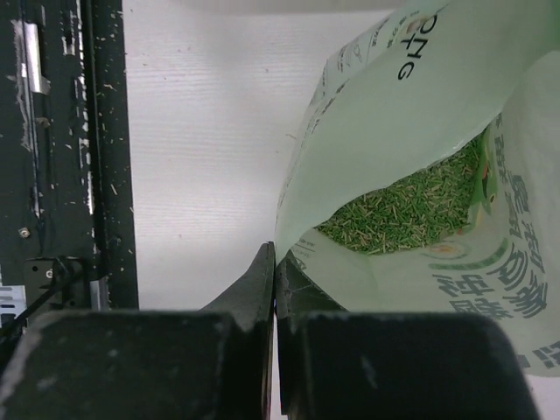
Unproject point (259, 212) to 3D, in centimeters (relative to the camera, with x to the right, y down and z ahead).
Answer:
(-2.2, 0.1, 37.4)

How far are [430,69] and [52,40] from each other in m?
0.400

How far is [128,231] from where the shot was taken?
39.1 centimetres

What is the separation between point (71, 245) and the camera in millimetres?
383

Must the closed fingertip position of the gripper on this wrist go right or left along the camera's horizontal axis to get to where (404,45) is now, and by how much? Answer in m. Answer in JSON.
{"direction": "right", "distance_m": 0.049}

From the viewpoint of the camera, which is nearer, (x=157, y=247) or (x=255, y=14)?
(x=255, y=14)

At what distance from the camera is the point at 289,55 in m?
0.353

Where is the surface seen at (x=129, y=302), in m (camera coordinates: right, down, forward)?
(-0.176, 0.107, 0.399)

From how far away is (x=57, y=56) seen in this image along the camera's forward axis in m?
0.359

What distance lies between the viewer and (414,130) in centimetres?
11.7

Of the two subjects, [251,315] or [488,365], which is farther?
[251,315]

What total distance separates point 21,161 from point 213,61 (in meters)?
0.239

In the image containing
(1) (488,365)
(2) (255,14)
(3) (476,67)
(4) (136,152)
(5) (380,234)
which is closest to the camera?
(1) (488,365)

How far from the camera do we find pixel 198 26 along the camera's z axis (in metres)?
0.352

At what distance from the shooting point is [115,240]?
39.3cm

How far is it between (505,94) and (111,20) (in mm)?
393

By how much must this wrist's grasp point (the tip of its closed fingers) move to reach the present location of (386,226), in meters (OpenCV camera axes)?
(0.098, -0.003, 0.161)

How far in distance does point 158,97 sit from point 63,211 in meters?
0.167

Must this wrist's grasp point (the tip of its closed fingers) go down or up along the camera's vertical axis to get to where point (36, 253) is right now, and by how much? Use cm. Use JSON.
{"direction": "down", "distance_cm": 3.1}

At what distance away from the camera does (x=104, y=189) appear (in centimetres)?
38.3

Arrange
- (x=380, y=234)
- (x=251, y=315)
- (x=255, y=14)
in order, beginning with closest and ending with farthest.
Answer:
(x=251, y=315) → (x=380, y=234) → (x=255, y=14)

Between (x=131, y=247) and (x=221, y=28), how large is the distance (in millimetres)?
260

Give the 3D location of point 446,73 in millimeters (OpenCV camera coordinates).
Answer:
(56, -46, 114)

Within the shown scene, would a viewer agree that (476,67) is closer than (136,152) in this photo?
Yes

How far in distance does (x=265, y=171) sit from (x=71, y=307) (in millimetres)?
270

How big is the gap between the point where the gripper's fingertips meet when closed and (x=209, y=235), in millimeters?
243

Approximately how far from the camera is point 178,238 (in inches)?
15.03
